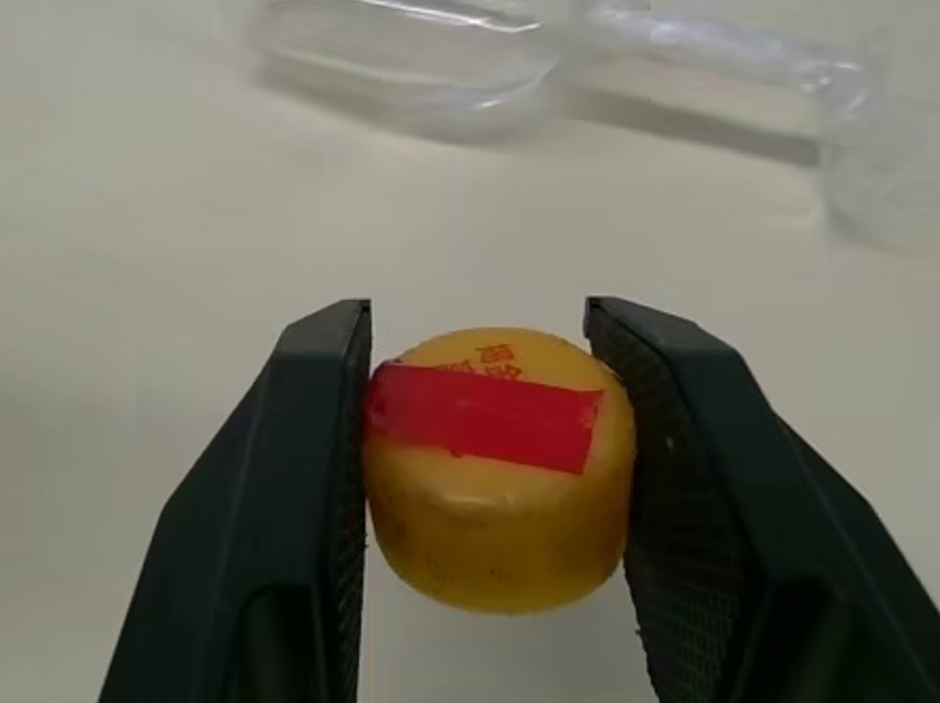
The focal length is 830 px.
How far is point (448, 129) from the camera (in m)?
0.23
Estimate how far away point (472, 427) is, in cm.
7.6
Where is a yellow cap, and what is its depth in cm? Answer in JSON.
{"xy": [495, 465], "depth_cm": 7.4}
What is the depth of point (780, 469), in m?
0.07
